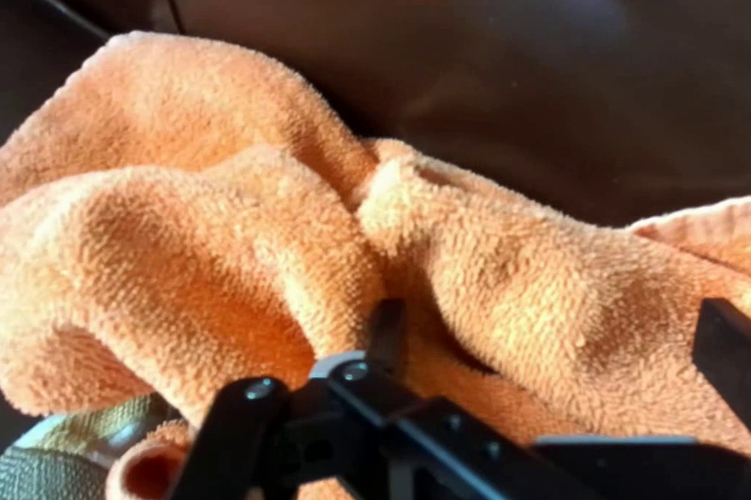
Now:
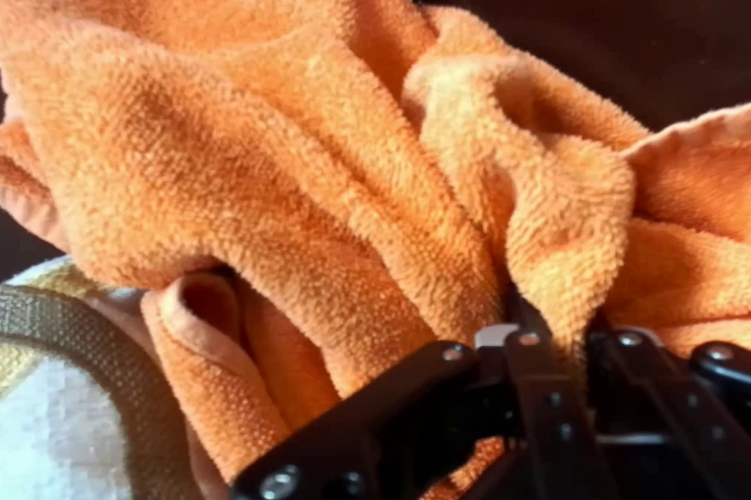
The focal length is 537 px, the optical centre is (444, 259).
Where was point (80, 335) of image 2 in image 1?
[82, 492]
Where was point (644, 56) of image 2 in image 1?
[573, 171]
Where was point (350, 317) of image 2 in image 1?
hidden
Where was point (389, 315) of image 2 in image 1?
hidden
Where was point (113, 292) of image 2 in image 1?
[113, 438]
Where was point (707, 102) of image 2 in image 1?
[636, 208]
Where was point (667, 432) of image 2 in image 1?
on the gripper
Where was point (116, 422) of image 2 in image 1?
out of view
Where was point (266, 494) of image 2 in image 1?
on the gripper
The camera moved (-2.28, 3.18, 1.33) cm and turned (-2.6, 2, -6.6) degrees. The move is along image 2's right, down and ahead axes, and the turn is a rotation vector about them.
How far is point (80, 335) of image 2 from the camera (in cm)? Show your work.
Match in image 1: (82, 492)
Lens distortion: small
With the camera's turn undone = (82, 492) rotated by (2.6, -2, 6.6) degrees = (37, 425)
Parallax in y = 425 - 335 = 90 px
Pixels from centre = 425 - 259 = 166 px
Depth = (focal length * move down - pixels from centre * move ahead) / parallax = (537 * 3.18 - 166 * 1.33) / 90 = (1707.66 - 220.78) / 90 = 1486.88 / 90 = 16.5 cm
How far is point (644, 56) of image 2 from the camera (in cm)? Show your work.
Match in image 1: (573, 171)
Lens distortion: small
With the camera's turn undone = (573, 171) rotated by (2.6, -2, 6.6) degrees = (565, 161)
Parallax in y = 161 - 56 = 105 px
Pixels from centre = 161 - 259 = -98 px
Depth = (focal length * move down - pixels from centre * move ahead) / parallax = (537 * 3.18 - (-98) * 1.33) / 105 = (1707.66 - (-130.34)) / 105 = 1838 / 105 = 17.5 cm
